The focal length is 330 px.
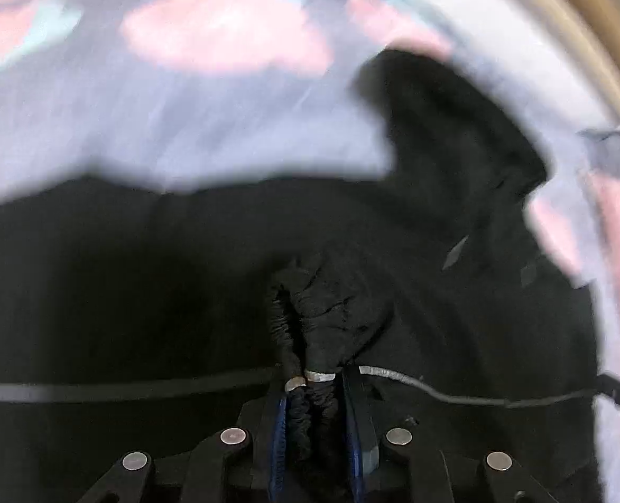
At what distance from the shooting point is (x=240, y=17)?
0.973 feet

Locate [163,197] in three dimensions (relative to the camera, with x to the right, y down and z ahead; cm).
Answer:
(-9.3, -3.6, 19.3)

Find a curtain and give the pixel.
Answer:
(617, 6)

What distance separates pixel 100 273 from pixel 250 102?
18.1 cm

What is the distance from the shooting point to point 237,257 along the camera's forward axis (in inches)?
7.70

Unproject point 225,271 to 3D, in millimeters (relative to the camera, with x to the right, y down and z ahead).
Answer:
(-50, 11, 190)

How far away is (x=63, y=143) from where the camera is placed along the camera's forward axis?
0.18 meters

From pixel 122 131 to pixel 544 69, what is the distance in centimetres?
89.2

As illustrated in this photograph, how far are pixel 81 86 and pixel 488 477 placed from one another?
13.25 inches

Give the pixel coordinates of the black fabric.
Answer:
(321, 307)

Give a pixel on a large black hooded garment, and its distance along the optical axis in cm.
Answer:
[115,286], 16.2 cm

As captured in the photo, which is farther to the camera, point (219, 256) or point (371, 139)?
point (371, 139)

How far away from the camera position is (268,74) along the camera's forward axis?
0.28m

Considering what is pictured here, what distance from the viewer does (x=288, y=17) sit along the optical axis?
0.33 metres

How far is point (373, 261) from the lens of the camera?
0.23m

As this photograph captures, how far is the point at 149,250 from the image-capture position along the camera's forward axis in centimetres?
17.7

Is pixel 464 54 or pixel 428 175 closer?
pixel 428 175

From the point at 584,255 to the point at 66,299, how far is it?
28.27 inches

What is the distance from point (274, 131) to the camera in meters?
0.26
